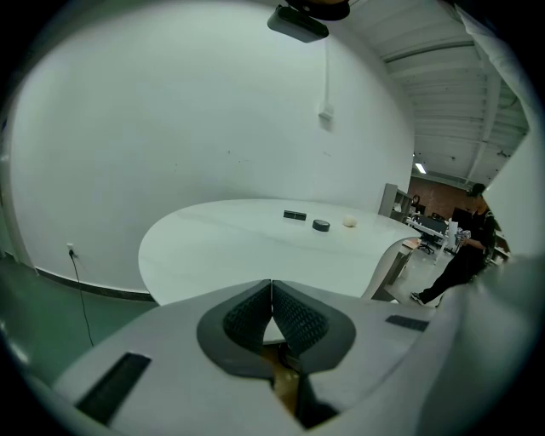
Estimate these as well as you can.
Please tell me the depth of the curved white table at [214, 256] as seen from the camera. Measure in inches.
The depth is 8.1 in.

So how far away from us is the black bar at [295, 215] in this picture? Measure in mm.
Around 432 mm.

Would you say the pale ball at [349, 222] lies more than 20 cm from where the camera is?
Yes.

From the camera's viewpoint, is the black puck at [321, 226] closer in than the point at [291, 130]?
Yes.

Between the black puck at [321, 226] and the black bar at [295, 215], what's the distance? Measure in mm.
Roughly 100 mm.

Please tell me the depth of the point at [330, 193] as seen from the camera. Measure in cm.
Its depth is about 85.2 cm.

